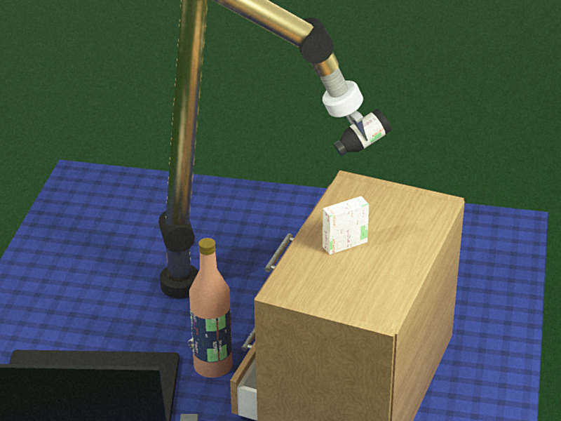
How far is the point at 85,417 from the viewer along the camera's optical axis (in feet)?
7.757

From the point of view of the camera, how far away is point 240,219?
2951mm

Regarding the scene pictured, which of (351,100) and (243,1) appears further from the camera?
(351,100)

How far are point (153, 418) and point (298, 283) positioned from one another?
14.91 inches

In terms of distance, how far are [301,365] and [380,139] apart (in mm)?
2266

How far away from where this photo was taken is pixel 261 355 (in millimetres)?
2278

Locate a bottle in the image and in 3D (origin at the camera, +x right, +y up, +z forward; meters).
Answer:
(372, 130), at (0.184, 0.160, 2.622)

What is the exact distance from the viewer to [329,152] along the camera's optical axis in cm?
437.6

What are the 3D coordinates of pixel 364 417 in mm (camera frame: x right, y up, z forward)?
(145, -358, 2264)

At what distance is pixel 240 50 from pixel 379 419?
2877mm

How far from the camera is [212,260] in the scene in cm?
240.1

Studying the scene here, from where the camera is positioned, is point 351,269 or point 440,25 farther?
point 440,25

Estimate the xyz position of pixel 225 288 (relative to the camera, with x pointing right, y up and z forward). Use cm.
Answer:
(-10.3, -14.6, 244.3)

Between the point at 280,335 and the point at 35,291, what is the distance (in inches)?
28.92

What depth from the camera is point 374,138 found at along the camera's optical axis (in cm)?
263.1

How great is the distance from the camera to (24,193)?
4.199 m

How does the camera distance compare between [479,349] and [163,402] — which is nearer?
[163,402]

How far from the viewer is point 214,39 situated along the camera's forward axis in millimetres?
5011
